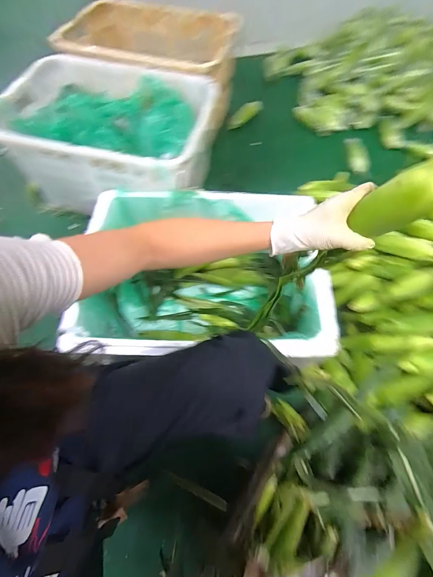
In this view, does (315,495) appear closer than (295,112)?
Yes

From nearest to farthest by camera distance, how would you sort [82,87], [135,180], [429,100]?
[135,180] → [82,87] → [429,100]

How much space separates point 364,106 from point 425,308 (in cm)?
116.4

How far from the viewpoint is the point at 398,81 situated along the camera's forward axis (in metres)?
1.30

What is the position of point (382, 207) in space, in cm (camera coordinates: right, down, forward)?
(20.6, -10.1, 32.8)

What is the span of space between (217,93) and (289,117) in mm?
608

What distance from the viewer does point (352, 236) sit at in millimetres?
364

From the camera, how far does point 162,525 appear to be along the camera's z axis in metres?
0.69

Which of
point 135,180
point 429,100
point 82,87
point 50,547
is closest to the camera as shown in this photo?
point 50,547

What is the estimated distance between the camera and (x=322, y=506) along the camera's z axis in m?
0.33

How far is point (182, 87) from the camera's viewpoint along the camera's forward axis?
932 mm

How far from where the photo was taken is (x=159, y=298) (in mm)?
908

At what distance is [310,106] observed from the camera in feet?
4.53

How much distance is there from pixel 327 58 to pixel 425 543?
194.5 centimetres

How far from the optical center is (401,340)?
2.466 feet

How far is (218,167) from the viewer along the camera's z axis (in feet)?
3.92

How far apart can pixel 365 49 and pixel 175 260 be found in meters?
1.72

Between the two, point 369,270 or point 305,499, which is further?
point 369,270

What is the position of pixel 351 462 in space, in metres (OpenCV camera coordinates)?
(0.193, 0.250, 0.380)

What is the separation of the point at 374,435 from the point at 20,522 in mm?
418

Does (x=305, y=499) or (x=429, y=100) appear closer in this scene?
(x=305, y=499)

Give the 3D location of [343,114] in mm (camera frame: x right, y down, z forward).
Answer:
(646, -886, 1346)

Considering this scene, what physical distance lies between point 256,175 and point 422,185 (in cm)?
99.5
